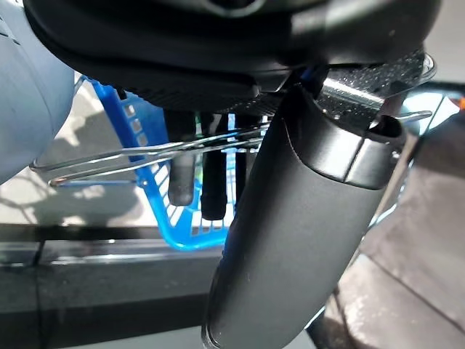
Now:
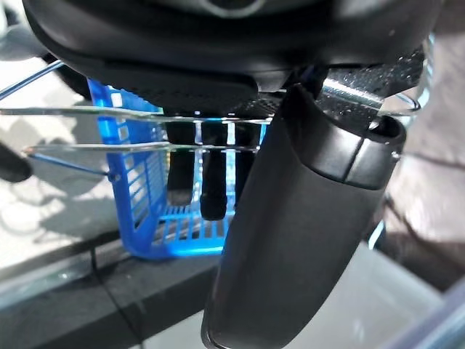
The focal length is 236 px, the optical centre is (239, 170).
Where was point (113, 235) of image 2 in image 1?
[67, 232]
